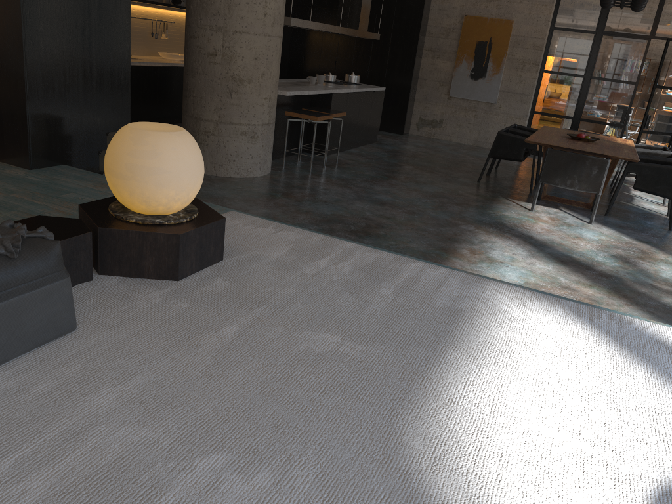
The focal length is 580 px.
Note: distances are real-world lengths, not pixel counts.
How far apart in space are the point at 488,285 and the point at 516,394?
3.55 feet

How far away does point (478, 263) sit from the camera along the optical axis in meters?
4.88

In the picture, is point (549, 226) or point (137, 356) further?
point (549, 226)

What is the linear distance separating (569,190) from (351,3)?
4.38 m

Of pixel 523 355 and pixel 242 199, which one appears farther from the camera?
pixel 242 199

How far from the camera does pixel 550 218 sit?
6.69 m

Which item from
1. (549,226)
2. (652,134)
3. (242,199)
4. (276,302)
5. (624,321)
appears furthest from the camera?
(652,134)

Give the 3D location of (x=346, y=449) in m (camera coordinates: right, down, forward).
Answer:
(0.03, 0.59, 1.74)

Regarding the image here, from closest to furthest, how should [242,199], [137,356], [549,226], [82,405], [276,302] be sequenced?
[82,405] → [137,356] → [276,302] → [242,199] → [549,226]

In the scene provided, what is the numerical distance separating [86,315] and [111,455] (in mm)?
860

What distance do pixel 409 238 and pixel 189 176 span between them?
293cm

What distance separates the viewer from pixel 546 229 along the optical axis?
6.20 meters

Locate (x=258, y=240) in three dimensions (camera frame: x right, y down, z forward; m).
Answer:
(-0.45, -0.07, 3.37)

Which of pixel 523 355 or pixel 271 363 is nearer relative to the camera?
pixel 271 363

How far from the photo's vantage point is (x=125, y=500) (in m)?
1.45

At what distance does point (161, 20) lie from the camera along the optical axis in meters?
10.0

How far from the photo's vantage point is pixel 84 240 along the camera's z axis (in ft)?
8.18

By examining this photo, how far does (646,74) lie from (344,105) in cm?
1071

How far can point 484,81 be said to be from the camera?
437 inches

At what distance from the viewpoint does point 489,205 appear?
22.6ft

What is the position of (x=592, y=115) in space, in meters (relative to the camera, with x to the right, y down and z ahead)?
(4.75, -2.52, 10.75)

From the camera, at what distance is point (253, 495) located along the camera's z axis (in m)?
1.52

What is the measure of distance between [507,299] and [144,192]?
1.87 metres
